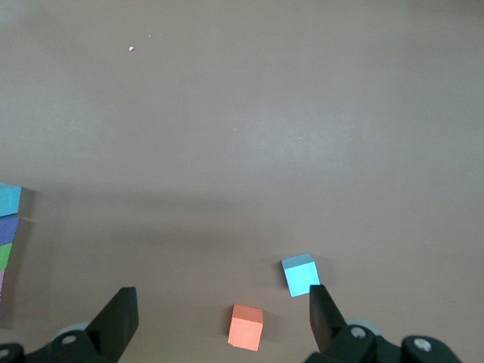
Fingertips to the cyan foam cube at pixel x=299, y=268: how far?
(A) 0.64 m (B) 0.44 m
B
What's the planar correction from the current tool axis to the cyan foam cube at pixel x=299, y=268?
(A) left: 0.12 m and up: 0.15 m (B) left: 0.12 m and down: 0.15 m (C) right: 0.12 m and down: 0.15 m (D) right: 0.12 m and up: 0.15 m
C
